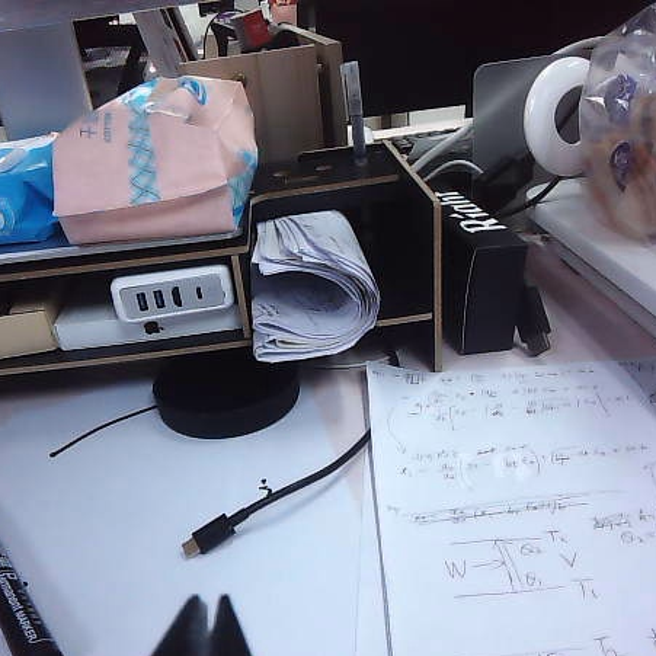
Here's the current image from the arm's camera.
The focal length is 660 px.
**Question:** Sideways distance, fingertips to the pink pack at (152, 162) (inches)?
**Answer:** Left 2.9 inches.

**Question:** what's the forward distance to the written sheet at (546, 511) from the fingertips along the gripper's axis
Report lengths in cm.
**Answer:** Approximately 17.8 centimeters.

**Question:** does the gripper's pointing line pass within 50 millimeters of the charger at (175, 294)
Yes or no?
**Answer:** No.

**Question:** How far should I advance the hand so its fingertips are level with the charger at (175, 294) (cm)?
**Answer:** Approximately 32.0 centimeters.

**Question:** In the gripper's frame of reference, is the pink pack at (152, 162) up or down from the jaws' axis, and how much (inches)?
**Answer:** Down 1.2 inches.

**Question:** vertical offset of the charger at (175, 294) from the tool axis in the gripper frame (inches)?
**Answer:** Down 4.5 inches.

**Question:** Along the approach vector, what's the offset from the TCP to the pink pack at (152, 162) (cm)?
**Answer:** Approximately 33.3 centimeters.

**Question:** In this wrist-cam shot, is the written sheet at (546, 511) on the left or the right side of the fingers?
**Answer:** Right.

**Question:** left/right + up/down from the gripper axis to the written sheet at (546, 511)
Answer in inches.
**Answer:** Right 5.5 inches, then down 6.2 inches.

